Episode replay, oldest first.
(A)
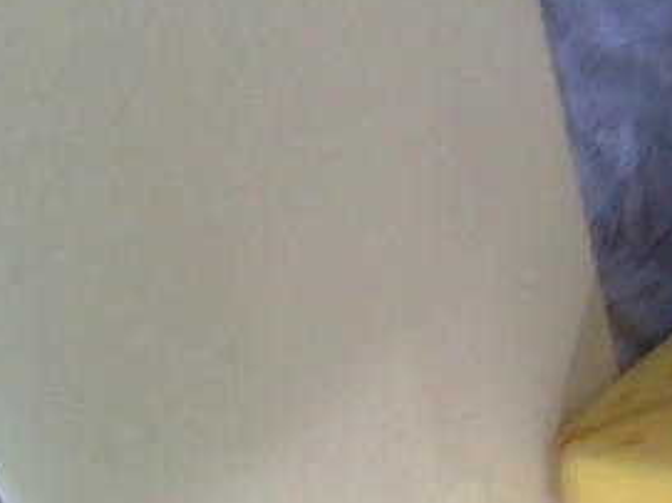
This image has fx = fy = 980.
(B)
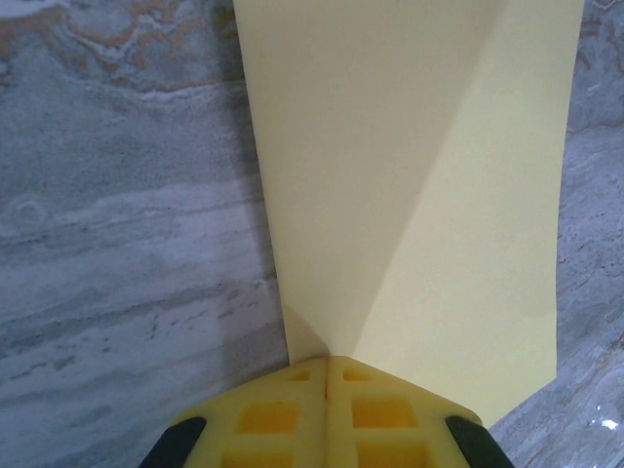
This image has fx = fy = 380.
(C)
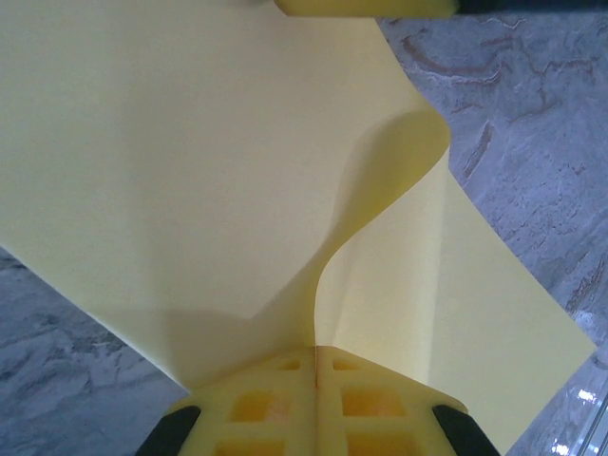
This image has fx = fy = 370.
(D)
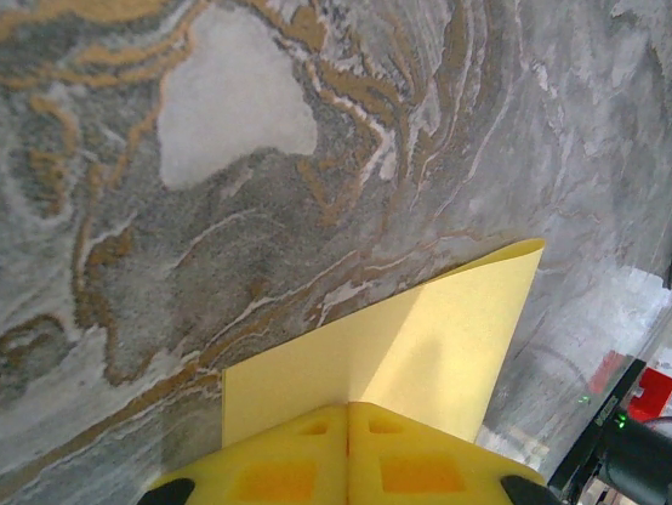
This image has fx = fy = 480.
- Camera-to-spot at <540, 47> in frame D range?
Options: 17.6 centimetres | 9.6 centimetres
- 9.6 centimetres
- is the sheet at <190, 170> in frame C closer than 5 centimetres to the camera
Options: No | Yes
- No
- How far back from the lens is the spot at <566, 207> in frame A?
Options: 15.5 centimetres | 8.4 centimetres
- 15.5 centimetres
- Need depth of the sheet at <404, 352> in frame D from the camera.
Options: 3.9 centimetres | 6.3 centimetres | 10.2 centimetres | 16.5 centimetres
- 10.2 centimetres
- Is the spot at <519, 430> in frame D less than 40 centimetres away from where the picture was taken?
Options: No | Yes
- Yes
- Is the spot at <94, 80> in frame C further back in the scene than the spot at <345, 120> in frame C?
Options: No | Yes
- No
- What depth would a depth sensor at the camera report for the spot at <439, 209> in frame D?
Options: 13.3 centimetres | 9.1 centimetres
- 9.1 centimetres
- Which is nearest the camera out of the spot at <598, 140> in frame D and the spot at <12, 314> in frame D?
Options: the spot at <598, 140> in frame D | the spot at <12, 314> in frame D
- the spot at <12, 314> in frame D
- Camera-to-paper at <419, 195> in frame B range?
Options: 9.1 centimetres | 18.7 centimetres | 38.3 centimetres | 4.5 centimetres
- 9.1 centimetres
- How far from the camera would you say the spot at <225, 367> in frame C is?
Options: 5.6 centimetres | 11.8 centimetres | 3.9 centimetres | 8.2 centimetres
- 8.2 centimetres
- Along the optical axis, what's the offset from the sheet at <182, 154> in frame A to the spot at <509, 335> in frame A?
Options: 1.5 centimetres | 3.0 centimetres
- 3.0 centimetres
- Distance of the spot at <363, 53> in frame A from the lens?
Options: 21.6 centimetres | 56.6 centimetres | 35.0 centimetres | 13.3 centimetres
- 13.3 centimetres
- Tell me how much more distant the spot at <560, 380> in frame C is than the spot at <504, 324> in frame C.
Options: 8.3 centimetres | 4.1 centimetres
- 4.1 centimetres
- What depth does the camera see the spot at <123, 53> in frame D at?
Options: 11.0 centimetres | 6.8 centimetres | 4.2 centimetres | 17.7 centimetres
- 4.2 centimetres
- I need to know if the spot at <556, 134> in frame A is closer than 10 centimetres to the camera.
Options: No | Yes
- No
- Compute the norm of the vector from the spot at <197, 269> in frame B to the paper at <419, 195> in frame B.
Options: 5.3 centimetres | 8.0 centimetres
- 5.3 centimetres
